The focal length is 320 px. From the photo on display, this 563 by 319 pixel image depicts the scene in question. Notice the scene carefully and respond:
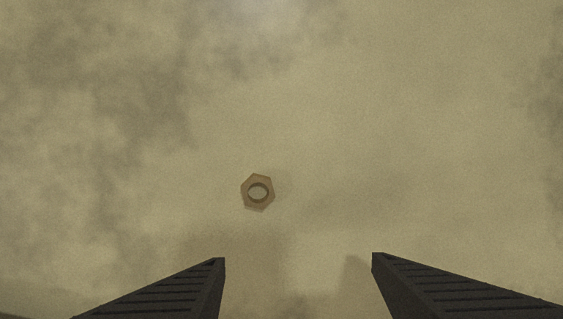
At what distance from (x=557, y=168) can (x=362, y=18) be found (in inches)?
4.62

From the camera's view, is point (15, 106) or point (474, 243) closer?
point (15, 106)

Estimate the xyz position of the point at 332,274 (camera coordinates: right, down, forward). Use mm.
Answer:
(23, 52, 144)

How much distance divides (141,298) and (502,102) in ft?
0.525

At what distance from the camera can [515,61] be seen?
14.0 cm

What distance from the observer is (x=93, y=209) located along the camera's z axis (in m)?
0.129

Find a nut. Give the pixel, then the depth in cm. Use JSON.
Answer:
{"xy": [261, 201], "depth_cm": 13.1}

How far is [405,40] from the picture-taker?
13.3 centimetres

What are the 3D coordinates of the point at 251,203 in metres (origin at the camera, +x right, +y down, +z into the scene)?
(-0.012, 0.018, 0.129)

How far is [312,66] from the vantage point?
0.131m

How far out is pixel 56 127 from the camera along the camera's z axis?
0.405 ft

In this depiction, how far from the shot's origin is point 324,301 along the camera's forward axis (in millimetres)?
145

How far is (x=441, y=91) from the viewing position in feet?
0.453

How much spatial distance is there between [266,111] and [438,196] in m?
0.087

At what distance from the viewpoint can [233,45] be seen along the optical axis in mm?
126

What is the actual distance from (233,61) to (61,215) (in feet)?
0.304
